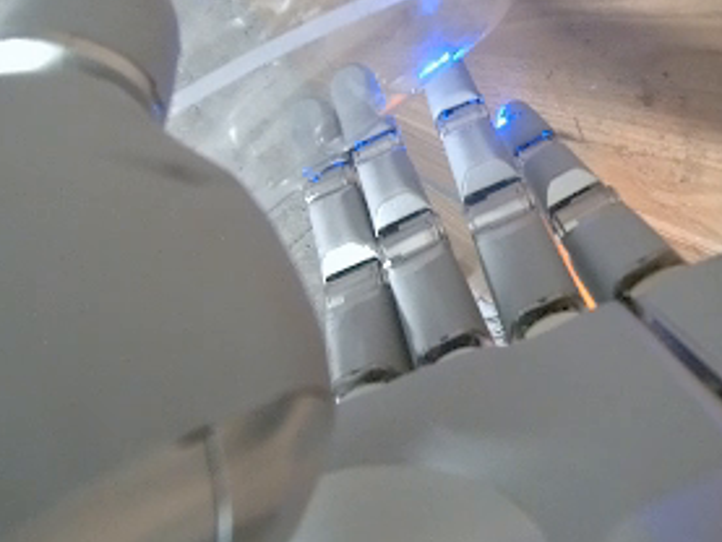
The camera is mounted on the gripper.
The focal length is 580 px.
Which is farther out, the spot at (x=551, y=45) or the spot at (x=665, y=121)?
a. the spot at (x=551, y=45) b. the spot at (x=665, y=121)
a
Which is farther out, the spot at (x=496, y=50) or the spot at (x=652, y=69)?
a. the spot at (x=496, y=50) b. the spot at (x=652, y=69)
a
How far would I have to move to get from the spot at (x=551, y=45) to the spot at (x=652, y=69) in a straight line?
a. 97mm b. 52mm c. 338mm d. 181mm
b
